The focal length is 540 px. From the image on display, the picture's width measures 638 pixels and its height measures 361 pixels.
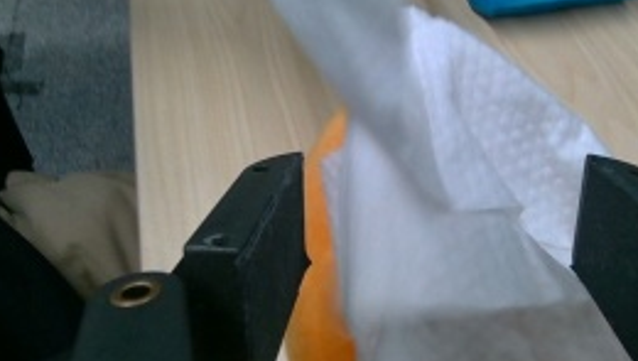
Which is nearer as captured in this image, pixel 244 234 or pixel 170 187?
pixel 244 234

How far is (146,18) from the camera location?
0.360 m

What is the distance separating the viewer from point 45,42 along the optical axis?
4.705 feet

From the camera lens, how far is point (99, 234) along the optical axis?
0.354 meters

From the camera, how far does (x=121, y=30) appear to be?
4.698 feet

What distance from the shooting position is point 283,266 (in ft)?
0.288

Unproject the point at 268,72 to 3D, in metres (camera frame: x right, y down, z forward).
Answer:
(-0.029, -0.064, 0.320)

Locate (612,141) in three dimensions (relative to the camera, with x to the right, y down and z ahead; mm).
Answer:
(154, -20, 262)

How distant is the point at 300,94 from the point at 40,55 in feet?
4.342

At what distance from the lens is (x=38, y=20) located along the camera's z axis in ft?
4.886

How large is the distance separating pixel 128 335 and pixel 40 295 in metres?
0.284

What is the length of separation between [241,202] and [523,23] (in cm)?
29.5

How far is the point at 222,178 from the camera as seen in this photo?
28.0 centimetres

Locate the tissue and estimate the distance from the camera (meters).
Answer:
(460, 263), 0.085 meters

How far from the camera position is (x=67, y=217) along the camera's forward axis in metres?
0.360

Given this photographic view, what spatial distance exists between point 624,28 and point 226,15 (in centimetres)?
25.5

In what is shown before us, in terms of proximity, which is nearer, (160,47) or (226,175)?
(226,175)

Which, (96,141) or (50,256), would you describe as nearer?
(50,256)
